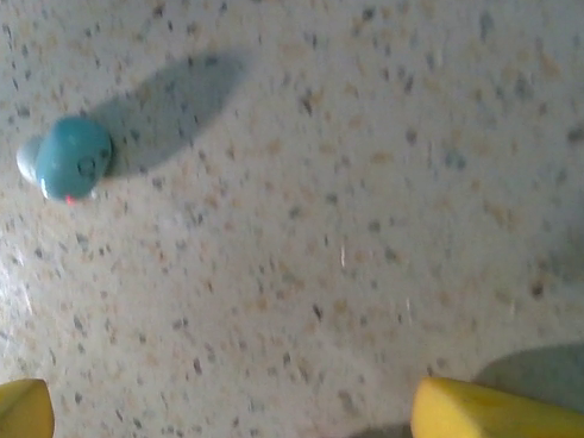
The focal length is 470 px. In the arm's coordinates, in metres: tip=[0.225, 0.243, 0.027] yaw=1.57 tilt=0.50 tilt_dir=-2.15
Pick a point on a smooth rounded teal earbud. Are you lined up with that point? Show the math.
Smooth rounded teal earbud: pixel (68, 157)
Where the gripper would land: (262, 363)
Offset right in the image ≈ -0.041 m
Offset up in the image ≈ 0.049 m
Image right, in the arm's axes = (cos(yaw), sin(yaw)) = (cos(1.57), sin(1.57)) = (0.001, 1.000)
Image up, in the arm's axes = (-sin(yaw), cos(yaw)) = (-1.000, 0.001)
Move = offset right × image right + offset up × image up = -0.041 × (0.001, 1.000) + 0.049 × (-1.000, 0.001) = (-0.049, -0.041) m
Goal = tip + move = (0.225, 0.243) + (-0.049, -0.041) = (0.176, 0.202) m
Length of the move = √((-0.049)² + (-0.041)²) = 0.064 m
Lined up (within 0.02 m)? 0.064 ≥ 0.02, so no
